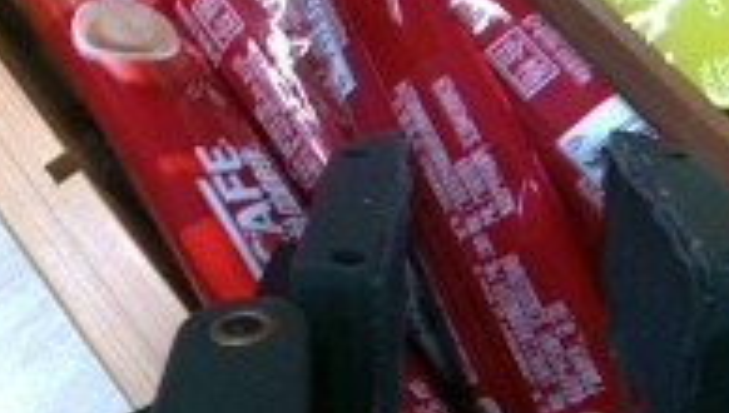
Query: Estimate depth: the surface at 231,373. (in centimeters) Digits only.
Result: 6.5
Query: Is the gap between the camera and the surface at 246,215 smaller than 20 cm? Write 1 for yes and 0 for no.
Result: 1
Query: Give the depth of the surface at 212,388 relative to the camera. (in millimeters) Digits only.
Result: 64
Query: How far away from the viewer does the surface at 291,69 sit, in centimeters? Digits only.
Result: 12.2
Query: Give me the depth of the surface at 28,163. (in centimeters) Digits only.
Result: 11.3
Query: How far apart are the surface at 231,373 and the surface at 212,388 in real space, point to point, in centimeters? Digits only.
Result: 0.2
